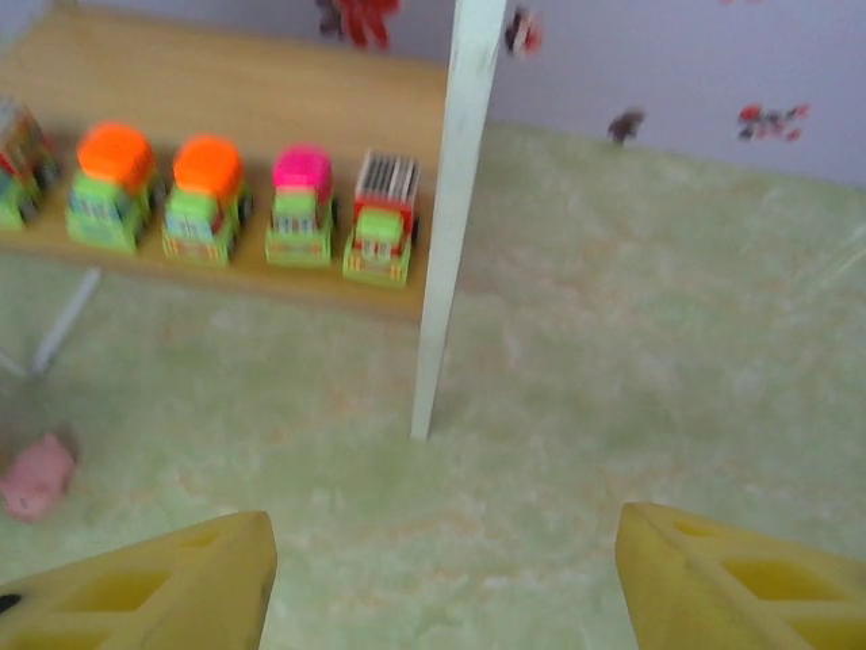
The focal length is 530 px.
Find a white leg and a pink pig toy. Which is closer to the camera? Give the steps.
White leg: pixel (474, 71), depth ≈ 13.6 cm
Pink pig toy: pixel (34, 484), depth ≈ 31.7 cm
Depths: 13.6 < 31.7
Closer: white leg
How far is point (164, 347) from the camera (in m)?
0.40
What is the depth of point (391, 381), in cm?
40.1
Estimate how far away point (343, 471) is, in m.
0.36
